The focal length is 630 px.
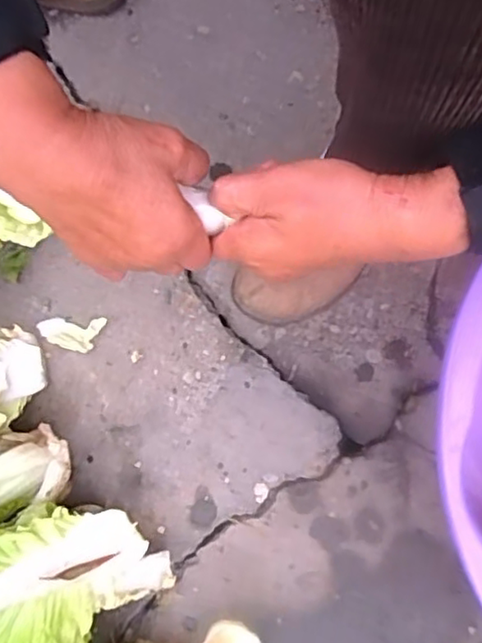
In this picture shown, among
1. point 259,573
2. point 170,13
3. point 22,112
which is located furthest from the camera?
point 170,13

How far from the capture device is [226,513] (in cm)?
53.3

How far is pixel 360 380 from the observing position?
0.571m

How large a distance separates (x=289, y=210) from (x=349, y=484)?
30.9 centimetres

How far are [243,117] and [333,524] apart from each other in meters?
0.397

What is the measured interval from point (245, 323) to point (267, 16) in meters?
0.329

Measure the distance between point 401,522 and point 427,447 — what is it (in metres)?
0.070

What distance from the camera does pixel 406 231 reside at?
317 mm

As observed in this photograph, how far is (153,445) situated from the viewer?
21.50 inches

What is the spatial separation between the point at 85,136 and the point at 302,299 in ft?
0.959

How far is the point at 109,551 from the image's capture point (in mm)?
461

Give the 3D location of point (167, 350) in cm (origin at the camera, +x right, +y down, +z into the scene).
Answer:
(-6.6, 2.6, 56.4)

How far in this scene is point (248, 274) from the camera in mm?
552

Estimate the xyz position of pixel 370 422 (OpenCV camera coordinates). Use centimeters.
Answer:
(11.7, 9.1, 56.4)

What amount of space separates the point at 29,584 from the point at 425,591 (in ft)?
1.075

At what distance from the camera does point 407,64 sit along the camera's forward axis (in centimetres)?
27.8

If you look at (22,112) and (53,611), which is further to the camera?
(53,611)

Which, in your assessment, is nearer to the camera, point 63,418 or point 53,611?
point 53,611

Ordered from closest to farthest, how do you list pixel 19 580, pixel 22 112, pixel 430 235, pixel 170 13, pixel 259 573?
1. pixel 22 112
2. pixel 430 235
3. pixel 19 580
4. pixel 259 573
5. pixel 170 13

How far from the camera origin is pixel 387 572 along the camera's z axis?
53.8 cm

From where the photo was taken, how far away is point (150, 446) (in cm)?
54.6

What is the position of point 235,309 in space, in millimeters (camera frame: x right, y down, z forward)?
(-5, -11, 584)

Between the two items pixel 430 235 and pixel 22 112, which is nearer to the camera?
pixel 22 112
